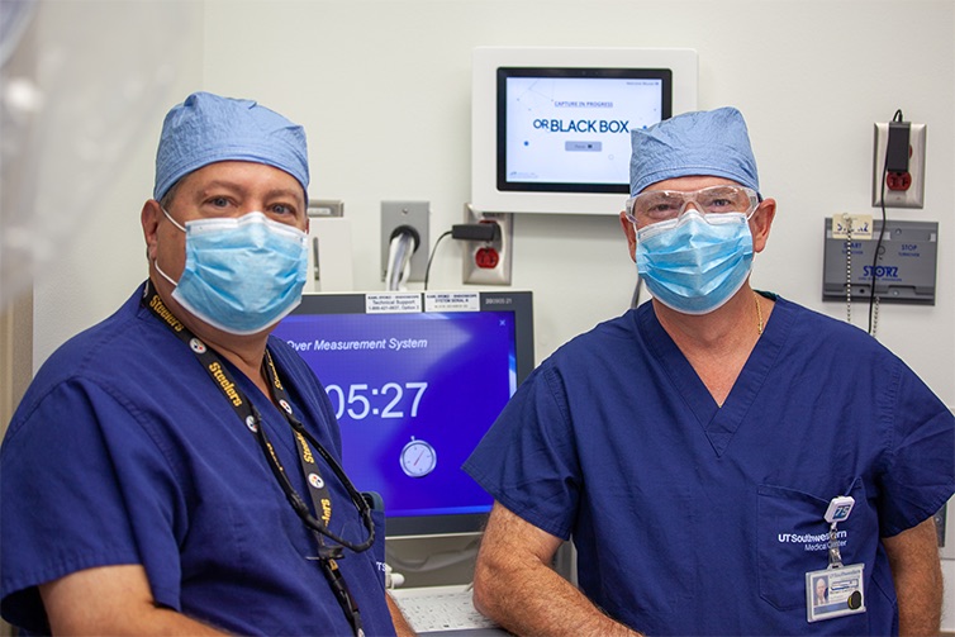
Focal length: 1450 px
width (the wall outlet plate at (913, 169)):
0.08 m
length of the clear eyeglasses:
0.16 m
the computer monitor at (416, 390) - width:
0.34 m
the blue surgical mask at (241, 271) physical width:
0.15 m
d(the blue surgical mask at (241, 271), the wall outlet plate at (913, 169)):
1.13 m
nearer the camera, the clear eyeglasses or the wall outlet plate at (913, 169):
The clear eyeglasses
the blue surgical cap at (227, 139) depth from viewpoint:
1.52 m
